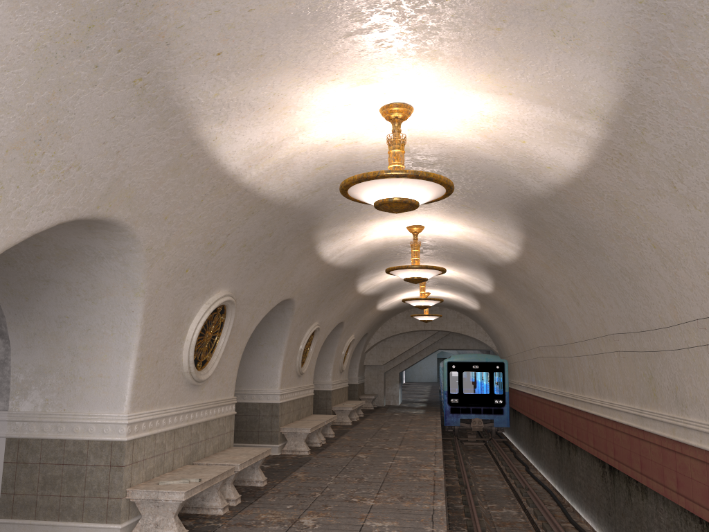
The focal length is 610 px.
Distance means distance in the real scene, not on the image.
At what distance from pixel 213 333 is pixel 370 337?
51.7ft

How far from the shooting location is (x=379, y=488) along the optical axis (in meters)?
8.70

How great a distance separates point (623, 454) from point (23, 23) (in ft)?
28.0

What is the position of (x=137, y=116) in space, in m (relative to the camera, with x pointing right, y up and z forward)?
(-1.48, 1.02, 4.19)

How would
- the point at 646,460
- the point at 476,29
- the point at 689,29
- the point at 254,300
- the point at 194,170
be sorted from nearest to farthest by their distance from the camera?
1. the point at 689,29
2. the point at 476,29
3. the point at 194,170
4. the point at 646,460
5. the point at 254,300

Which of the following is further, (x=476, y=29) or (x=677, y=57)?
(x=476, y=29)

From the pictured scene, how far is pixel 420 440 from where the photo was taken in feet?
46.9

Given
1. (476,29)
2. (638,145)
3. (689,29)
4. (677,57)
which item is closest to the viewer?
(689,29)

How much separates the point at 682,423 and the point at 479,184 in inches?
133

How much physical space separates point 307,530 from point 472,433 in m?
18.1

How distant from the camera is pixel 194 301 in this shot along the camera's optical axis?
7.11 metres

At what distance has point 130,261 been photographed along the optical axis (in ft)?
18.5

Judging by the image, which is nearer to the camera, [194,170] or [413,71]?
[413,71]

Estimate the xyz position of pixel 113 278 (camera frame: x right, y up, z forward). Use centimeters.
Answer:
(-229, -11, 582)

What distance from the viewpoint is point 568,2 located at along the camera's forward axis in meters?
3.53

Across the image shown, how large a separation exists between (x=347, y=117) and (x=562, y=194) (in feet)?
8.10

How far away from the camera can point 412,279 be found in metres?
9.95

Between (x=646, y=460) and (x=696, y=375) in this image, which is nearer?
(x=696, y=375)

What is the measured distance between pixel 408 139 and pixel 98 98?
3.28 meters

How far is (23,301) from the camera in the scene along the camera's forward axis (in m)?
6.12

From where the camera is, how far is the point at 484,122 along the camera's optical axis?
18.3ft

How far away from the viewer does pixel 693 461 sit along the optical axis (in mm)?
6154

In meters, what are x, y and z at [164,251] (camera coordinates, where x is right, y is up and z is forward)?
(-1.82, 0.14, 5.87)
